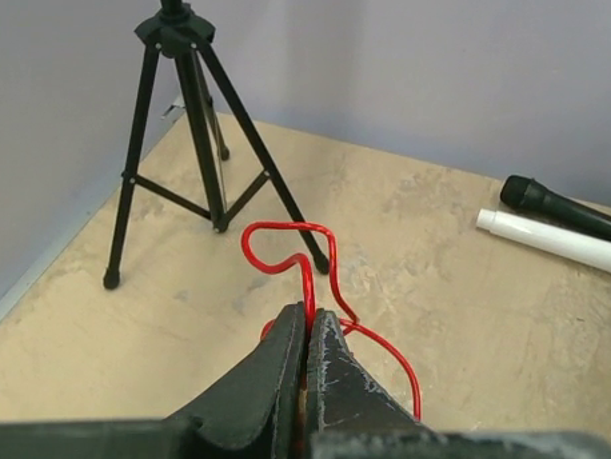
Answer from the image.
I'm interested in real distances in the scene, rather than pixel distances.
Q1. What's the straight distance from point column 535, row 19 over to point column 428, row 403? A rough figure will do.
A1. 0.46 meters

Q2. Give the depth of point column 519, row 238 relative to the camera. A rough figure will do.
A2. 0.66 meters

Q3. How far is point column 16, row 46 away from point column 318, row 95? A rough figure will do.
A3. 0.40 meters

